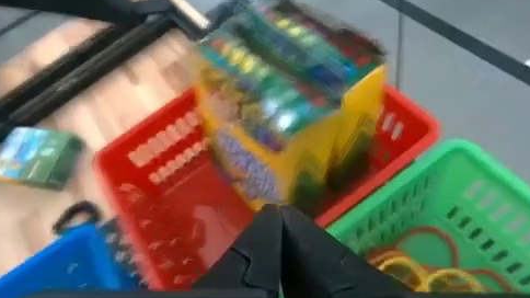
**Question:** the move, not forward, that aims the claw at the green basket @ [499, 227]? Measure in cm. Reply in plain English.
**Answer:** It needs 10.5 centimetres to the right and 3.1 centimetres down.

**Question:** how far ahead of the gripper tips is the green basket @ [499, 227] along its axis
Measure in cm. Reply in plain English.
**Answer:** The green basket @ [499, 227]: 4.5 centimetres.

